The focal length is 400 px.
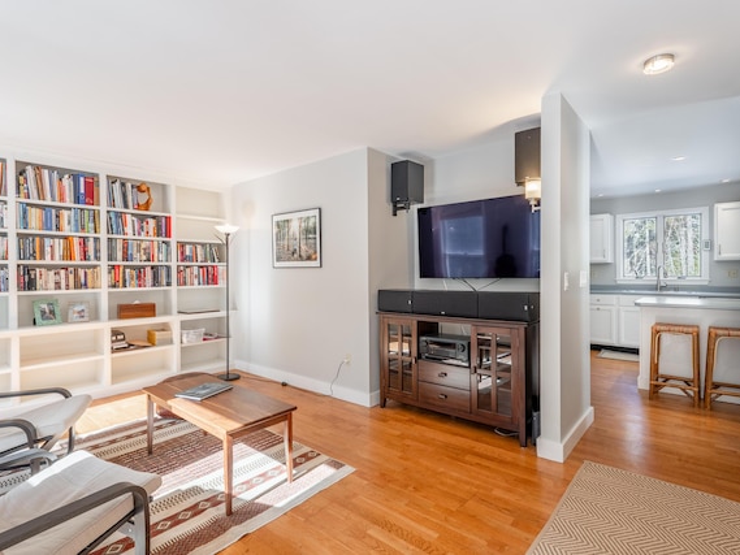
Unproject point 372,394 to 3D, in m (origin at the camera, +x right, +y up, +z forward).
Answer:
(0.02, -1.08, 3.69)

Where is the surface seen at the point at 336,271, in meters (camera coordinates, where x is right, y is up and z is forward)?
(-0.33, 0.06, 3.91)

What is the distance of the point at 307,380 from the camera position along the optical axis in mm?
4205

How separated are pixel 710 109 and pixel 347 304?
10.5 ft

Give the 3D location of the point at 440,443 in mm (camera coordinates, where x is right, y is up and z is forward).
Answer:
(506, -1203, 2893)

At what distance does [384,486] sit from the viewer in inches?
91.1

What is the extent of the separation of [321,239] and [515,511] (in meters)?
2.80

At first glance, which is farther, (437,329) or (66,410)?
(437,329)

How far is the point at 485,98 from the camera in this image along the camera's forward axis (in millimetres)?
2674

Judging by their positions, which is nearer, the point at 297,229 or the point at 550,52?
the point at 550,52

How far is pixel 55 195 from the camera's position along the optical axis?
3.77 metres

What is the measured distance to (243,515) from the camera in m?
2.04

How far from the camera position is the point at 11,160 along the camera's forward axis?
3.49 m

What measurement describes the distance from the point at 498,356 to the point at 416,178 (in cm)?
187

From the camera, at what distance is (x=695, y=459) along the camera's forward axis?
8.74ft

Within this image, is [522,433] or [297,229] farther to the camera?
[297,229]

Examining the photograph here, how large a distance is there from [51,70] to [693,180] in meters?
6.63

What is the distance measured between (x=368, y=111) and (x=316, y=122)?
1.47 ft

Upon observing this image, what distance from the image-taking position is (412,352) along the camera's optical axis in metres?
3.43

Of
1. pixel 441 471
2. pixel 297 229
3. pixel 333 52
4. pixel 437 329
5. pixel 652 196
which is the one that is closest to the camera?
pixel 333 52

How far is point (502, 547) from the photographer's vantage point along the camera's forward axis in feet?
5.93

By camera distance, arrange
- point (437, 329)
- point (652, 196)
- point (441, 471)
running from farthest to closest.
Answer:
point (652, 196) → point (437, 329) → point (441, 471)

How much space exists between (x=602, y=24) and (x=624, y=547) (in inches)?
94.0
